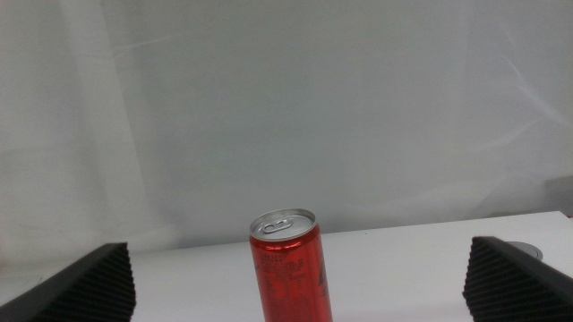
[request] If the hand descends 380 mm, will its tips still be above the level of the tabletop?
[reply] no
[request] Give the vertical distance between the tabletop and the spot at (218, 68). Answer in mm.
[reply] approx. 264 mm
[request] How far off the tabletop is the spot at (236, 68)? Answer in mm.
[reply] approx. 260 mm
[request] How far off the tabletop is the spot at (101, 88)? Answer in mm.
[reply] approx. 263 mm
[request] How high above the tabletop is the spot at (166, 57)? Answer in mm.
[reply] approx. 290 mm
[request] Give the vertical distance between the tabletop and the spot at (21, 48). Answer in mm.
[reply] approx. 334 mm
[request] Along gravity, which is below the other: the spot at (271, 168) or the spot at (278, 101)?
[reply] the spot at (271, 168)
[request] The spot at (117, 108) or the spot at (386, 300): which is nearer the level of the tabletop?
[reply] the spot at (386, 300)
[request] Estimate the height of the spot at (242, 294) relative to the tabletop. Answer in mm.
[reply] approx. 0 mm
